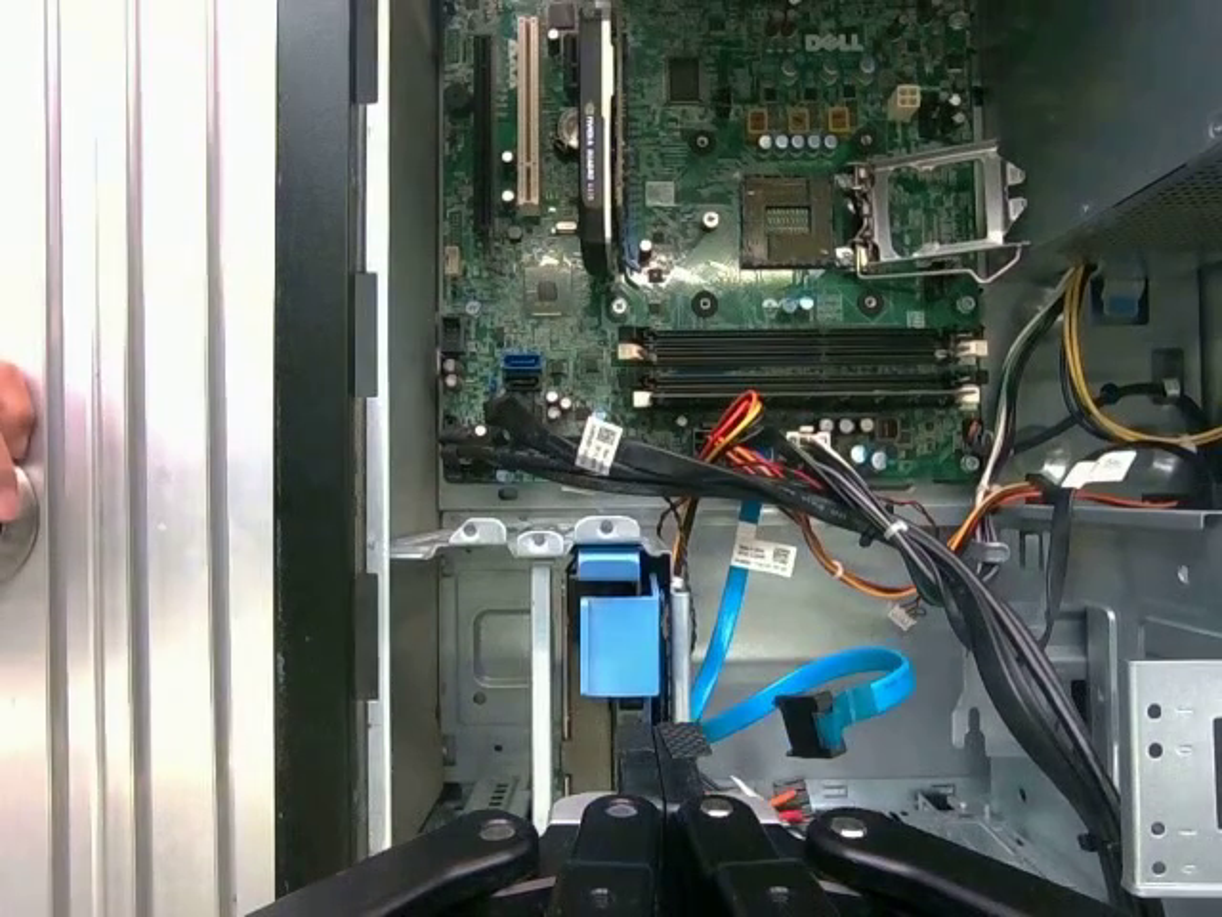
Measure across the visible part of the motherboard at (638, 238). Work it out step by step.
True span ≈ 23.3 cm
Endpoints: (443, 236), (971, 243)
Apparent span = sqrt((971 - 443)^2 + (243 - 236)^2) = 528 px
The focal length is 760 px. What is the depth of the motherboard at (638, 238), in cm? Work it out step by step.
Depth = focal length * true span / apparent span = 760 * 23.3 / 528 = 33.5 cm
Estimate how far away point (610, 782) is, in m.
0.204
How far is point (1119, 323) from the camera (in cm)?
35.0
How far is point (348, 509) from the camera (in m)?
0.186
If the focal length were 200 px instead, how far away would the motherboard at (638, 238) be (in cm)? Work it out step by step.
Depth = focal length * true span / apparent span = 200 * 23.3 / 528 = 8.8 cm
